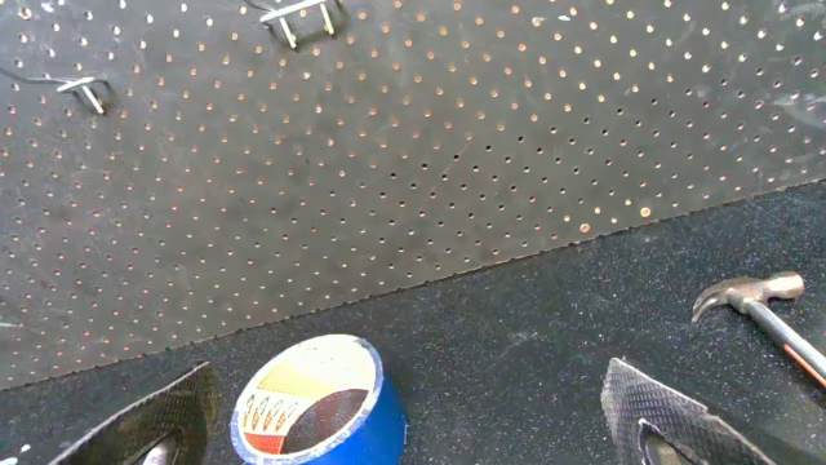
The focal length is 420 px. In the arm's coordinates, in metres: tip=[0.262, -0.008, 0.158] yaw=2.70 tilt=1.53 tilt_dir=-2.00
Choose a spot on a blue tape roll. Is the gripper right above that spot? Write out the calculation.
Blue tape roll: pixel (385, 416)
Where the gripper would land: below the image
Gap right in the image ≈ -0.050 m
Gap up in the image ≈ 0.077 m
Image right, in the arm's axes = (cos(yaw), sin(yaw)) = (cos(2.70), sin(2.70)) = (-0.904, 0.427)
Image up, in the arm's axes = (-sin(yaw), cos(yaw)) = (-0.427, -0.904)
Move = gap right × image right + gap up × image up = -0.050 × (-0.904, 0.427) + 0.077 × (-0.427, -0.904) = (0.012, -0.091) m
Goal = tip + move = (0.262, -0.008) + (0.012, -0.091) = (0.274, -0.099) m
Length of the move = √(0.012² + (-0.091)²) = 0.092 m
Lined up (within 0.02 m)? 0.092 ≥ 0.02, so no
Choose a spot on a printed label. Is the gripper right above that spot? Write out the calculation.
Printed label: pixel (300, 408)
Where the gripper would land: below the image
Gap right in the image ≈ -0.122 m
Gap up in the image ≈ 0.116 m
Image right, in the arm's axes = (cos(yaw), sin(yaw)) = (cos(2.70), sin(2.70)) = (-0.904, 0.427)
Image up, in the arm's axes = (-sin(yaw), cos(yaw)) = (-0.427, -0.904)
Move = gap right × image right + gap up × image up = -0.122 × (-0.904, 0.427) + 0.116 × (-0.427, -0.904) = (0.061, -0.157) m
Goal = tip + move = (0.262, -0.008) + (0.061, -0.157) = (0.323, -0.165) m
Length of the move = √(0.061² + (-0.157)²) = 0.168 m
Lined up (within 0.02 m)? 0.168 ≥ 0.02, so no
